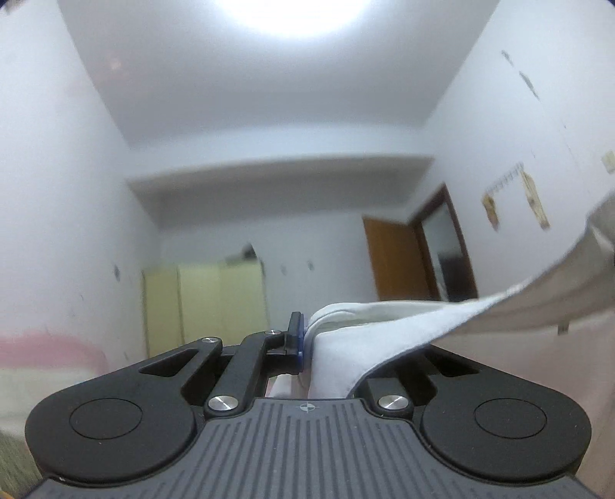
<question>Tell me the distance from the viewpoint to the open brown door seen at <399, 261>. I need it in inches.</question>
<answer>98.4 in</answer>
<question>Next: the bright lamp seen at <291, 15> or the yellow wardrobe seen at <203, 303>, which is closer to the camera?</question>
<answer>The bright lamp</answer>
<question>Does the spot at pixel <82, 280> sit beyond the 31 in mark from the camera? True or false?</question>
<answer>True</answer>
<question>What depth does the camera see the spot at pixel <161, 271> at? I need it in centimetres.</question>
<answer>221.1 cm</answer>
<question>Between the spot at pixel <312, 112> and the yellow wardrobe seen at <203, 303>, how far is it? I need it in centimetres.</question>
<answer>179.0 cm</answer>
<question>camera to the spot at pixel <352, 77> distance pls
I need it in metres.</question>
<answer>1.827 m</answer>
